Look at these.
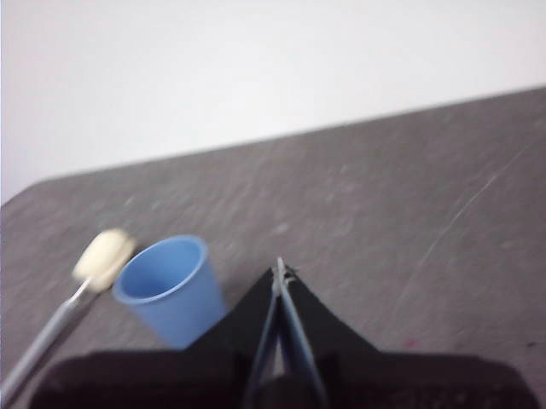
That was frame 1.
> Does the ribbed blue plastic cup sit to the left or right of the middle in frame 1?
left
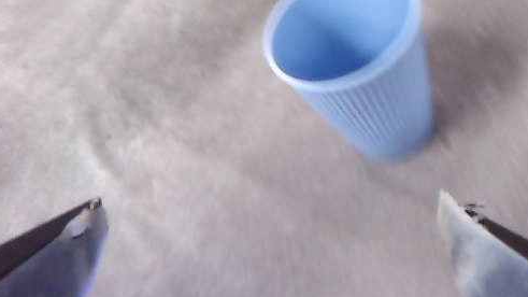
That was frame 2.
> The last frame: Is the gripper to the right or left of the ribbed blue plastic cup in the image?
left
